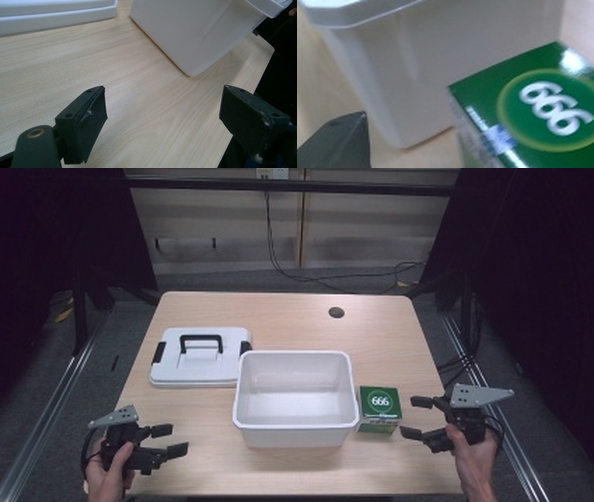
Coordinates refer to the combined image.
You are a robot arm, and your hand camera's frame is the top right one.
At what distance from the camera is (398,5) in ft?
0.569

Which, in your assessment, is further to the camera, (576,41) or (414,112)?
(576,41)

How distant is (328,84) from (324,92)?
11 mm

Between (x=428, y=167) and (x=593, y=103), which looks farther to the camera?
(x=428, y=167)

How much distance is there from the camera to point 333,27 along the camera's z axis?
16.2cm

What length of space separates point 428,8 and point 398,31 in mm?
21

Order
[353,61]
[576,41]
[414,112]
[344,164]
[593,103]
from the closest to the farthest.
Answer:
[344,164]
[593,103]
[353,61]
[414,112]
[576,41]

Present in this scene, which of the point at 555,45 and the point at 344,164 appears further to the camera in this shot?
the point at 555,45

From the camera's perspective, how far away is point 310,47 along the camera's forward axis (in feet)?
1.226

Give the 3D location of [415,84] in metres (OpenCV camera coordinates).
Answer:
(-0.018, 0.001, 0.215)

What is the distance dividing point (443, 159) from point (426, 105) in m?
0.041

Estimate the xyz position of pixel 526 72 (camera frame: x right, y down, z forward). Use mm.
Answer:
(44, -6, 182)

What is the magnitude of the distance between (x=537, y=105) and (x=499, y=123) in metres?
0.022

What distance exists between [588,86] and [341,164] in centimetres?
13.5

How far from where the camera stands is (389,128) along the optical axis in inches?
8.85

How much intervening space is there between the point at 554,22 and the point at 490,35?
0.214 feet

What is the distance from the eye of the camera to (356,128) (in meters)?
0.086

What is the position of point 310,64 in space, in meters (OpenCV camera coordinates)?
(-0.135, -0.019, 0.349)

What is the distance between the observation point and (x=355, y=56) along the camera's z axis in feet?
0.590

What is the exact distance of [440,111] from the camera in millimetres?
243

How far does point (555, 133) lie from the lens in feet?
0.490

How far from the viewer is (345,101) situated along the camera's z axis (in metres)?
0.298

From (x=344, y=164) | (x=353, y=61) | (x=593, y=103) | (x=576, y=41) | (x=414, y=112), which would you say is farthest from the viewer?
(x=576, y=41)
